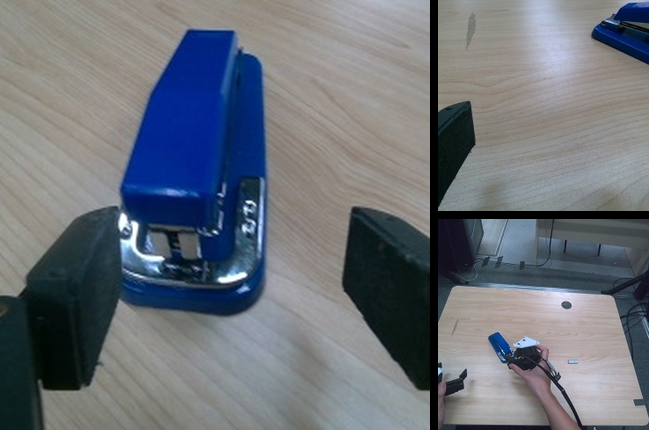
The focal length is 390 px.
the stapler at (x=201, y=170) observed depth (centimeters):
9.9
point (x=332, y=72)/point (x=325, y=336) farther from lens:
point (x=332, y=72)
depth to point (x=420, y=332) (centimeters):
7.5
